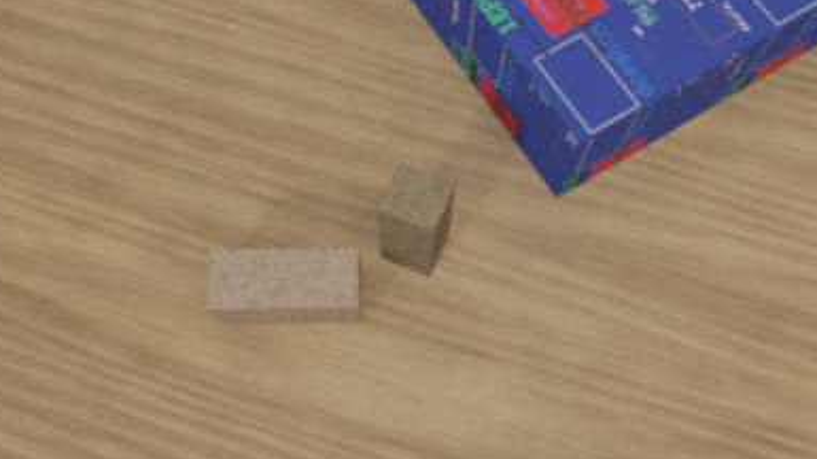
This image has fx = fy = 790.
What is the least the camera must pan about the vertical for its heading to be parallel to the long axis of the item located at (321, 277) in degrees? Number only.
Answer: 89
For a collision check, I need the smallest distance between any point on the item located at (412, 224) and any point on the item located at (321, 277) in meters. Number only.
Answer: 0.011
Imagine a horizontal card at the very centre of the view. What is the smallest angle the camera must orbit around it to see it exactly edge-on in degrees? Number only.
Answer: 68
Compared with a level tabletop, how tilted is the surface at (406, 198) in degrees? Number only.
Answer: 0
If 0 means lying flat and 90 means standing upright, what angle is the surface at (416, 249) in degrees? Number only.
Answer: 90
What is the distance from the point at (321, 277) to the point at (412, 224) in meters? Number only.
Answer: 0.054
